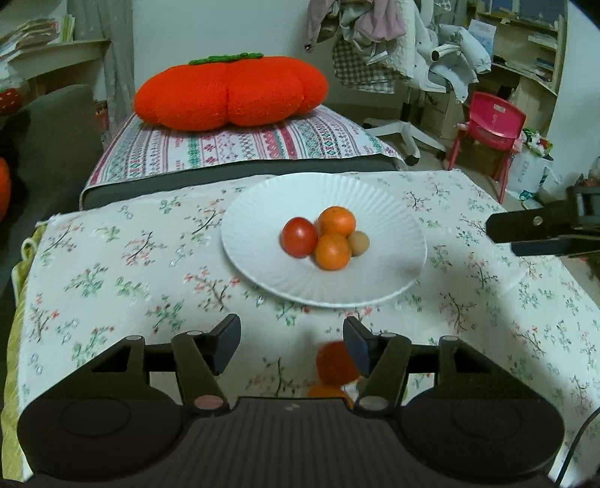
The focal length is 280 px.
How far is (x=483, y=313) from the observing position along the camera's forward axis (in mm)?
253

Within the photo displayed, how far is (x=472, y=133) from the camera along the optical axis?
107.3 cm

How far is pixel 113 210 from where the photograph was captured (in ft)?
1.004

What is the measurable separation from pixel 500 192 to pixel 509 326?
1.351 m

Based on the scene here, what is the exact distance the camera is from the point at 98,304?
230 millimetres

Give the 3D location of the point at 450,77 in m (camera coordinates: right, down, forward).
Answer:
(0.744, -0.839, 0.957)

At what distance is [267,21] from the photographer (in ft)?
4.284

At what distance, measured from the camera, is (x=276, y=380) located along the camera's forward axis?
202mm

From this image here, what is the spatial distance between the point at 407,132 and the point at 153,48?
1651 millimetres

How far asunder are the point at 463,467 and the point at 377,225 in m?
0.299

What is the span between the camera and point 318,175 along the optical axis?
35.4 cm

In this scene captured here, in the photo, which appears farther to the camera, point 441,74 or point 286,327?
point 441,74

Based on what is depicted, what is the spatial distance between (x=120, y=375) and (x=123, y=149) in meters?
0.442

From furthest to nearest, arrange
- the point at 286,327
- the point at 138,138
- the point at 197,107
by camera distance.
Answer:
the point at 138,138 → the point at 197,107 → the point at 286,327

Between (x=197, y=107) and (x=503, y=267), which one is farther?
(x=197, y=107)

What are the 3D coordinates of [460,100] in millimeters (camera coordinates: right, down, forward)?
(816, -753, 1014)

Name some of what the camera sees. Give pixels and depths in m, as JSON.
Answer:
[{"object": "white office chair", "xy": [409, 124], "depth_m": 1.339}, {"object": "small tan fruit", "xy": [359, 243], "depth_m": 0.282}, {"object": "big orange pumpkin cushion", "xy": [229, 92], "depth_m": 0.352}, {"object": "blurred red-orange fruit", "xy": [335, 363], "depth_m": 0.188}, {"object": "red tomato", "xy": [299, 237], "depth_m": 0.274}, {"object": "white ridged plate", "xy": [263, 225], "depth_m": 0.305}]

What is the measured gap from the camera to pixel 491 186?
1.208 meters
